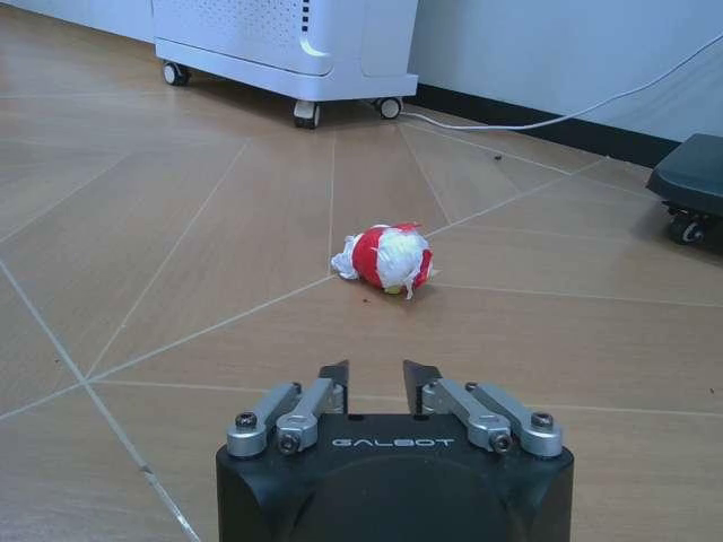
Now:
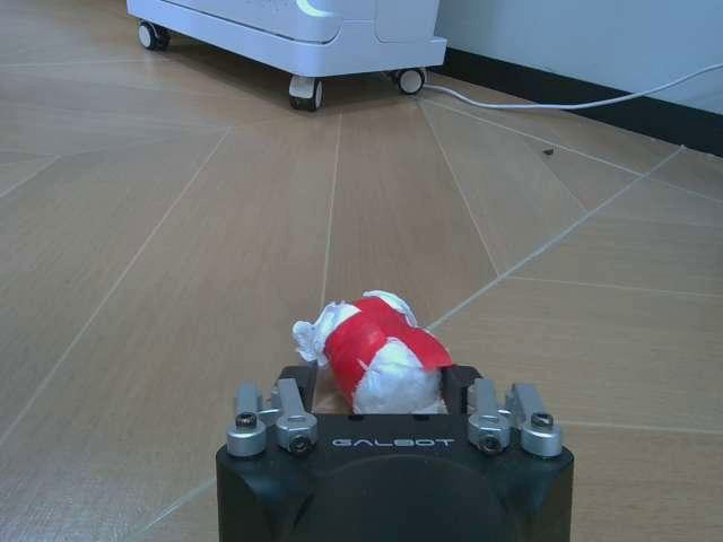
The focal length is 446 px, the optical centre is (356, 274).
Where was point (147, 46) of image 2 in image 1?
[170, 82]
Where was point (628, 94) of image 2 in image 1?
[560, 116]
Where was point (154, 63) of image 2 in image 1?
[177, 95]
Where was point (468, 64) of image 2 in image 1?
[435, 96]
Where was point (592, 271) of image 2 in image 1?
[519, 225]
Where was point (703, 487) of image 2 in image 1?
[566, 316]
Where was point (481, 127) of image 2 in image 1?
[446, 141]
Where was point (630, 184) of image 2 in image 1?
[559, 179]
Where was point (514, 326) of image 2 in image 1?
[461, 249]
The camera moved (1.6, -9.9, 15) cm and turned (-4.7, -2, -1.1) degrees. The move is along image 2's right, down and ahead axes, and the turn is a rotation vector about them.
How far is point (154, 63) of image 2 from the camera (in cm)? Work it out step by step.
Match in image 1: (177, 95)
Lens distortion: small
Without the rotation = (177, 95) rotated by (4.7, 2, 1.1) degrees = (192, 50)
Parallax in x = 192 − 154 = 38 px
Pixels from centre = 192 − 356 = -164 px
Depth = (focal length × move right − pixels from centre × move ahead) ÷ parallax = (446 × 1.6 − (-164) × 15) ÷ 38 = (713.6 − (-2460)) ÷ 38 = 3173.6 ÷ 38 = 83.5 cm
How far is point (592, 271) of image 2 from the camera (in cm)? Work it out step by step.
Match in image 1: (519, 225)
Lens distortion: small
Without the rotation = (519, 225) rotated by (4.7, 2, 1.1) degrees = (540, 190)
Parallax in y = 190 − 271 = -81 px
Pixels from centre = 190 − 274 = -84 px
Depth = (focal length × move down − pixels from centre × move ahead) ÷ parallax = (446 × (-9.9) − (-84) × 15) ÷ (-81) = (-4415.4 − (-1260)) ÷ (-81) = -3155.4 ÷ (-81) = 39.0 cm
